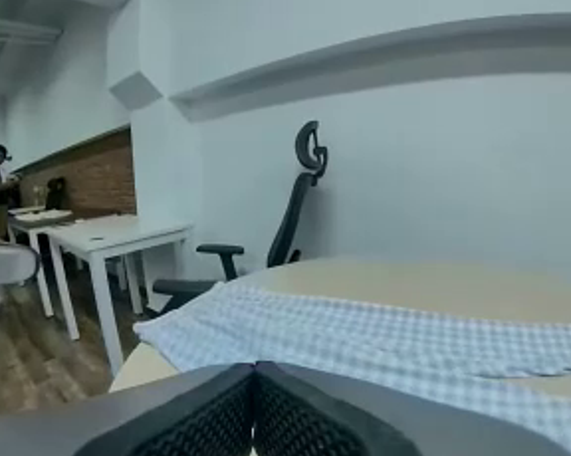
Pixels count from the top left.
larger camera distance the pants at x=480, y=349 or the point at x=70, y=375: The point at x=70, y=375.
the point at x=141, y=203 z-depth: 71.8 inches.
est. distance the point at x=141, y=203 to the pants at x=480, y=349: 75.3 inches.
the point at x=385, y=76 camera depth: 43.5 inches.
the point at x=78, y=242 camera depth: 44.8 inches.
which nearer the point at x=510, y=193 vs the point at x=110, y=445: The point at x=110, y=445.
the point at x=181, y=28 depth value: 56.0 inches.
